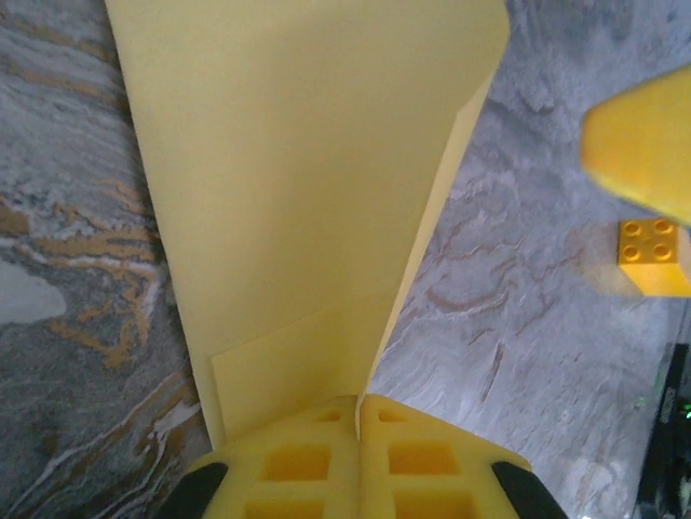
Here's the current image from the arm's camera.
The straight-line distance between the gripper tips and the yellow paper located at (296, 121) is 0.07 meters.
The side of the gripper that the block located at (653, 245) is on is the right.
Projected onto the approach axis, the distance from the fingertips to the block located at (653, 245) comes to 0.17 meters.
